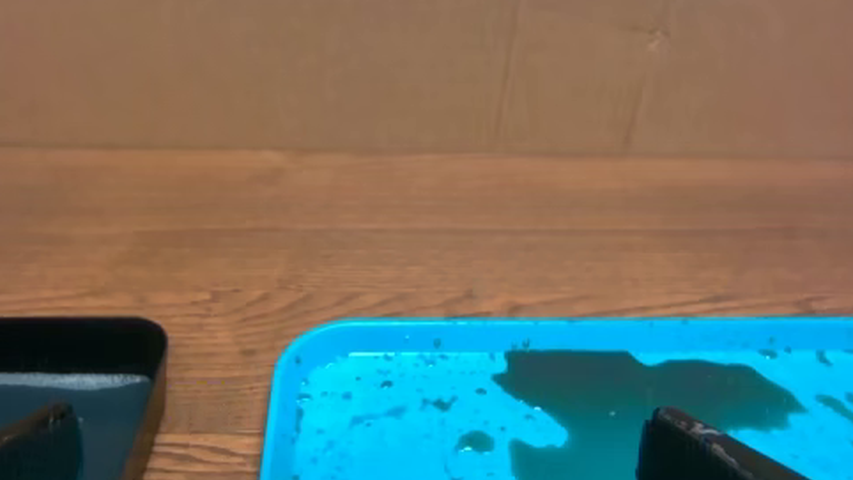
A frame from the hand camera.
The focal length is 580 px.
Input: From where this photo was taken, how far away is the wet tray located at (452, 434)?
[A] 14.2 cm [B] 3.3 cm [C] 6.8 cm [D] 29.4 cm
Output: [D]
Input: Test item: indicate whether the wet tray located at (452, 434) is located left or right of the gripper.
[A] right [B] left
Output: [A]
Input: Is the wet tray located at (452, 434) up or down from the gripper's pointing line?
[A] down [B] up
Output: [A]
